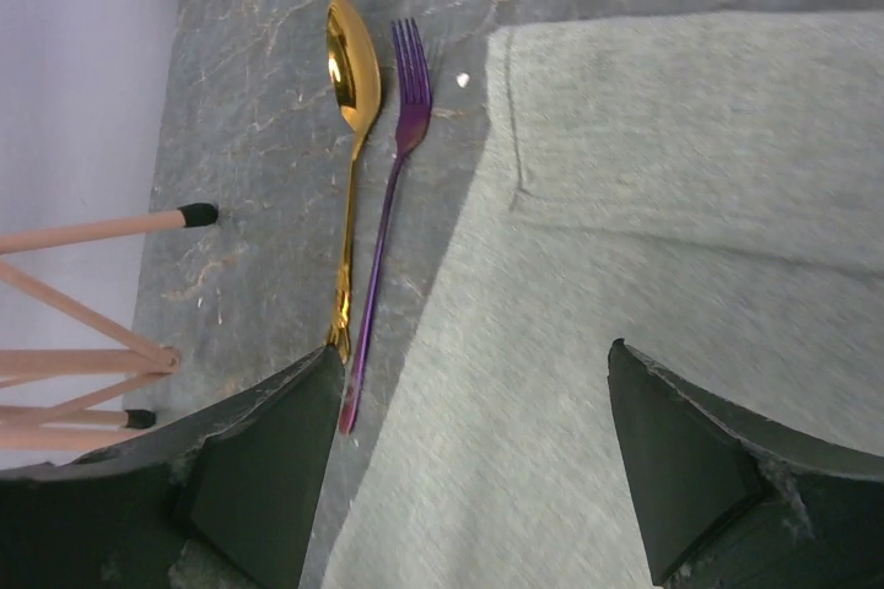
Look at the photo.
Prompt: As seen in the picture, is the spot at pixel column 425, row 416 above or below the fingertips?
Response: below

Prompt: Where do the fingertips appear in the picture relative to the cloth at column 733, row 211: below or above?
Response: below

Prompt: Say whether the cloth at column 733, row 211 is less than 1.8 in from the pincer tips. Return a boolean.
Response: false

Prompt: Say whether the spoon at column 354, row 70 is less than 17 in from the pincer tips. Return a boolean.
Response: true

